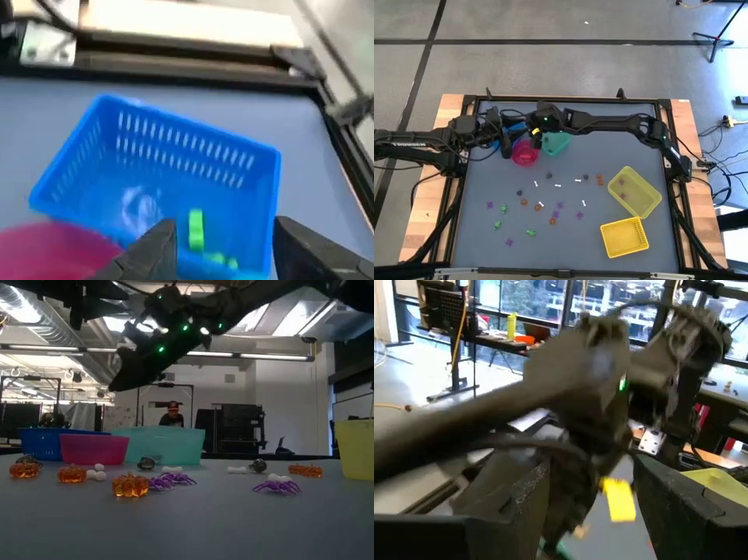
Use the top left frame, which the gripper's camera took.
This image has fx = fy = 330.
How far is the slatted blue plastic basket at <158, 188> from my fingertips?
0.182 metres
